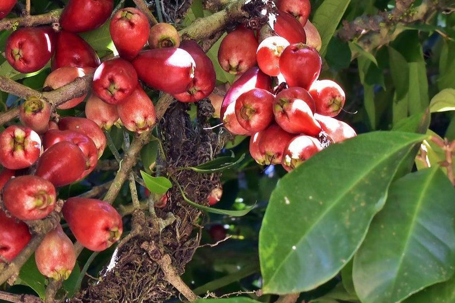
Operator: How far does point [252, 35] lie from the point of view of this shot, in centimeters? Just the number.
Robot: 117.2
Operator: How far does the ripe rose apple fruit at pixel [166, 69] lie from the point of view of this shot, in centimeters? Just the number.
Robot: 111.2
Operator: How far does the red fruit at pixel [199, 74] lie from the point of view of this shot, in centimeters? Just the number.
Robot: 114.8
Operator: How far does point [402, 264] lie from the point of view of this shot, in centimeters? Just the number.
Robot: 93.0
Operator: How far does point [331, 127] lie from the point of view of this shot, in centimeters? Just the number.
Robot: 106.2
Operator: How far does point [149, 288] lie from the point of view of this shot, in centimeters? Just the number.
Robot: 115.2
